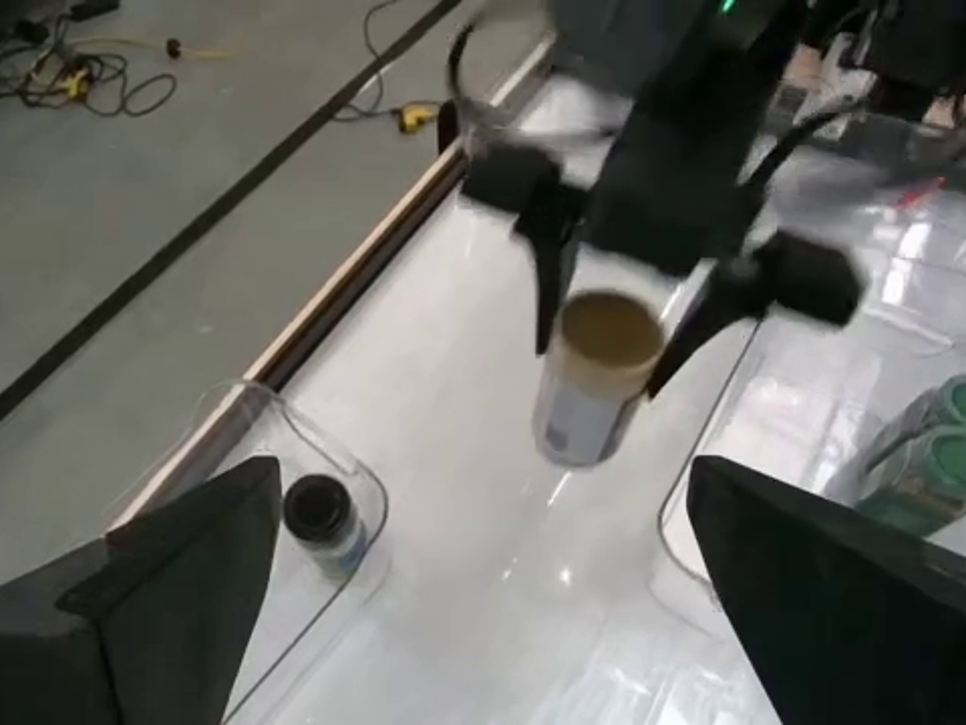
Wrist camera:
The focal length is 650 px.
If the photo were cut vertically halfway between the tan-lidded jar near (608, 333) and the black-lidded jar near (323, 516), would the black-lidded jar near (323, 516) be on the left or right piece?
Left.

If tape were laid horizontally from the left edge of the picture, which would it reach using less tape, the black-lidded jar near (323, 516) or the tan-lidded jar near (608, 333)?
The black-lidded jar.

